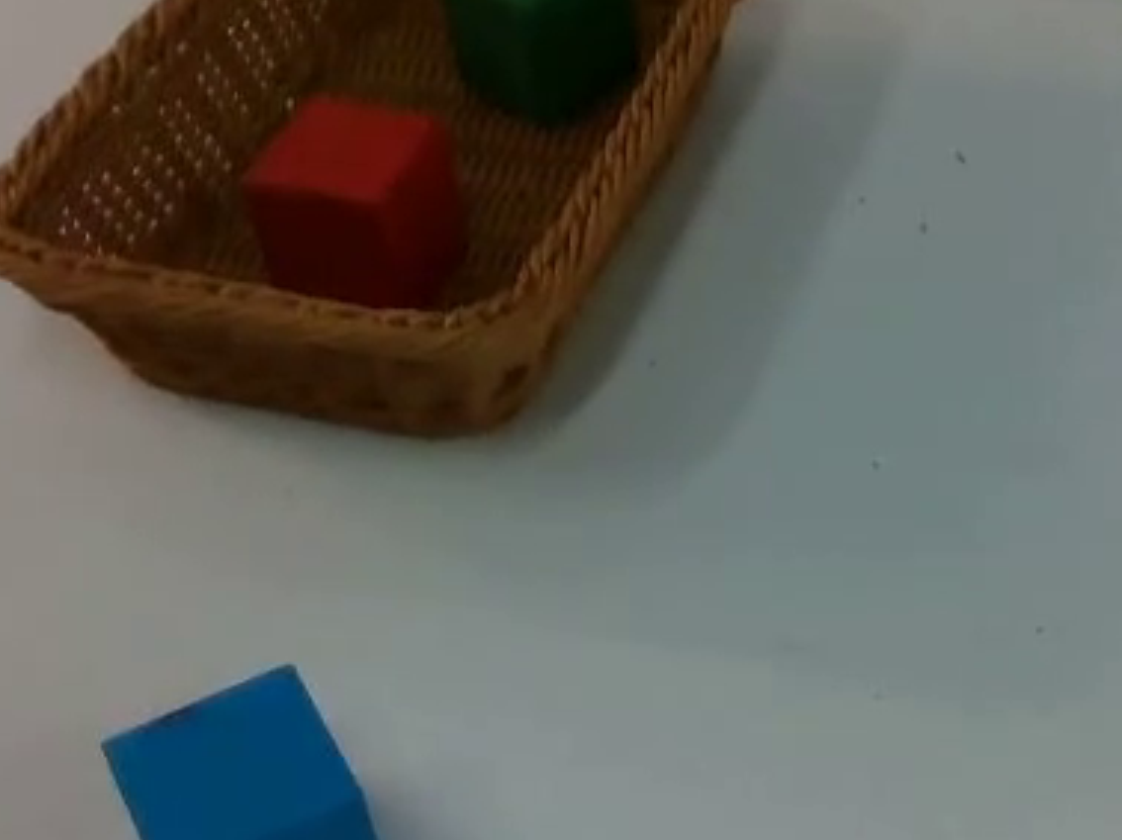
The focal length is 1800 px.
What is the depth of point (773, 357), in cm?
60.2
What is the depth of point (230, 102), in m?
0.659
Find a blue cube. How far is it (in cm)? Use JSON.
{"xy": [238, 791], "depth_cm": 43.2}
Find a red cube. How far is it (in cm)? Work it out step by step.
Position in the image: (351, 197)
Endpoints: (244, 181), (463, 222)
Size in pixels = √((463 − 244)² + (222 − 181)²) = 223 px
True size ≈ 7.3 cm
Depth = focal length × true size / size in pixels = 1800 × 7.3 / 223 = 58.9 cm
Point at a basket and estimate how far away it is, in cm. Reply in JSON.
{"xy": [114, 215], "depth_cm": 61.1}
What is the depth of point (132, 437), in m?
0.590
